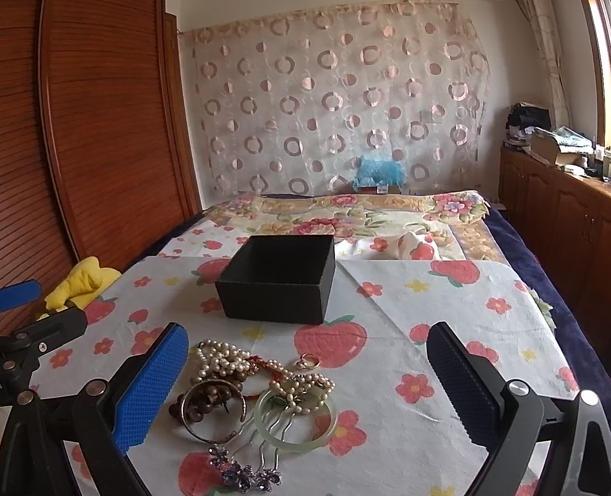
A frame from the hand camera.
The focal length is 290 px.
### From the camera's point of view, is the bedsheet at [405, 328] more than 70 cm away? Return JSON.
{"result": false}

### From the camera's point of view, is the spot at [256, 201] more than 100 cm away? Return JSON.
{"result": true}

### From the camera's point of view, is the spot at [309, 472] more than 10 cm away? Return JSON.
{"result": true}

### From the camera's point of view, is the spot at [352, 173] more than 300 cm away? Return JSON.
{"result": false}

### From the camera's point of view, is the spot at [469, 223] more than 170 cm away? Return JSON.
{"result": false}

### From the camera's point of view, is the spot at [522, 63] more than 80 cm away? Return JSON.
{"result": true}

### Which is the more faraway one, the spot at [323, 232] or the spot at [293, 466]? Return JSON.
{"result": "spot at [323, 232]"}

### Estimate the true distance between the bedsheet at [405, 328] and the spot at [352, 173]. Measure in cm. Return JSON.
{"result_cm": 196.9}

